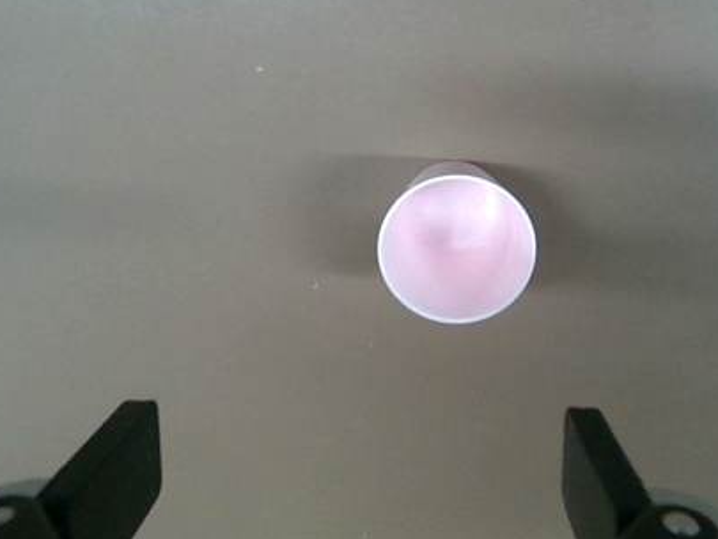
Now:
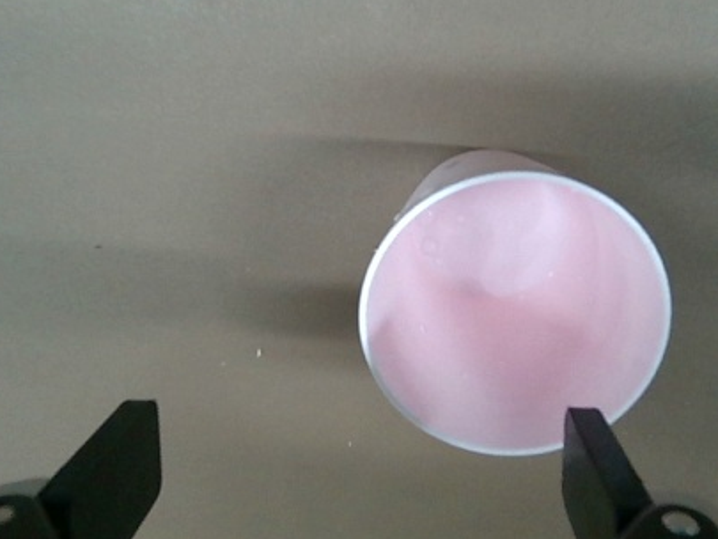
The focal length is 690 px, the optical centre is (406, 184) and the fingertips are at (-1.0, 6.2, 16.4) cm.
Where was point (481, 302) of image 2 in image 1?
[449, 251]
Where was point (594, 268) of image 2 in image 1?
[508, 238]
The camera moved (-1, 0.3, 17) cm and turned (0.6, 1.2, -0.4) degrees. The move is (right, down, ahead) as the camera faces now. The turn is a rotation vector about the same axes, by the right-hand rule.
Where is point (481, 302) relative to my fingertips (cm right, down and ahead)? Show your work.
In image 1: (449, 251)
Lens distortion: small
With the camera's turn undone = (449, 251) rotated by (-0.6, -1.2, 0.4) degrees = (434, 258)
Shift in x = 434 - 481 = -47 px
Pixels from centre = 434 - 406 = 28 px
Depth = (focal length * move right - pixels from centre * move ahead) / shift = (690 * (-1) - 28 * 17) / (-47) = (-690 - 476) / (-47) = -1166 / (-47) = 24.8 cm
Right of the camera = (x - centre x) * depth / focal length = (481 - 406) * 24.8 / 690 = 2.7 cm
Down from the camera = (y - centre y) * depth / focal length = (302 - 184) * 24.8 / 690 = 4.2 cm
Offset = (right, down, depth) - fingertips = (2.7, 4.2, 24.8) - (-1.0, 6.2, 16.4) = (3.7, -2.0, 8.4) cm
Is that point where the fingertips would close? no
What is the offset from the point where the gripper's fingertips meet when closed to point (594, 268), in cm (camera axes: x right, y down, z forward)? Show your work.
In image 1: (508, 238)
Lens distortion: small
With the camera's turn undone = (508, 238) rotated by (-0.6, -1.2, 0.4) degrees = (493, 246)
Shift in x = 493 - 594 = -101 px
Pixels from centre = 493 - 406 = 87 px
Depth = (focal length * move right - pixels from centre * move ahead) / shift = (690 * (-1) - 87 * 17) / (-101) = (-690 - 1479) / (-101) = -2169 / (-101) = 21.5 cm
Right of the camera = (x - centre x) * depth / focal length = (594 - 406) * 21.5 / 690 = 5.9 cm
Down from the camera = (y - centre y) * depth / focal length = (268 - 184) * 21.5 / 690 = 2.6 cm
Offset = (right, down, depth) - fingertips = (5.9, 2.6, 21.5) - (-1.0, 6.2, 16.4) = (6.9, -3.6, 5.1) cm
Is that point where the fingertips would close? no
